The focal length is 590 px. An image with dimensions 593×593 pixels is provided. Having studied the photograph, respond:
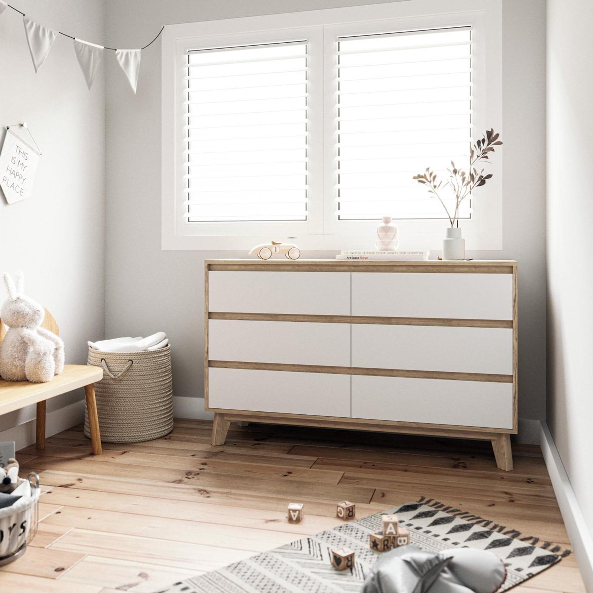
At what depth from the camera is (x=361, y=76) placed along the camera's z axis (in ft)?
9.23

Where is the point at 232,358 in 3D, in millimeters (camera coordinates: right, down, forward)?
(-287, 279, 2621)

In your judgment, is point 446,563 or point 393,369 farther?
point 393,369

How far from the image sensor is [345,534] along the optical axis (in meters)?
1.77

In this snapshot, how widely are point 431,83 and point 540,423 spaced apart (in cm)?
163

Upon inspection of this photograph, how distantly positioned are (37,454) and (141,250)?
1.15 meters

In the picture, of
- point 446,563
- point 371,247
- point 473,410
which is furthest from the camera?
point 371,247

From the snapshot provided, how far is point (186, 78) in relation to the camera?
10.0ft

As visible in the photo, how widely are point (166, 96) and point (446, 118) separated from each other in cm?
143

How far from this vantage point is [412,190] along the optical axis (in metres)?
2.78

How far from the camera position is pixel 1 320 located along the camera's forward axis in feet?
7.79

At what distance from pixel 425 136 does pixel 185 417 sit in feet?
6.16

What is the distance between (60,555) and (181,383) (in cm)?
150

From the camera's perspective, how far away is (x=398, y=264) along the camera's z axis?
2396mm

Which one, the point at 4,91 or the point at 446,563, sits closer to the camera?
the point at 446,563

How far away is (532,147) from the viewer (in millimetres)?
2607

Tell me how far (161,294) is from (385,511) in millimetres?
1729

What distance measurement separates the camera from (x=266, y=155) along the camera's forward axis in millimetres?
2969

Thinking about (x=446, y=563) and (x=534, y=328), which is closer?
(x=446, y=563)

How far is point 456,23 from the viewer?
268 centimetres

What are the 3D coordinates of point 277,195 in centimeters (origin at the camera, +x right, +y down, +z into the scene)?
(-10, -51, 296)

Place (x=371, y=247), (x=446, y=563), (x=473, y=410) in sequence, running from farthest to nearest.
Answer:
(x=371, y=247)
(x=473, y=410)
(x=446, y=563)

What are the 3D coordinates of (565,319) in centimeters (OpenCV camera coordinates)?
(94, 8, 205)
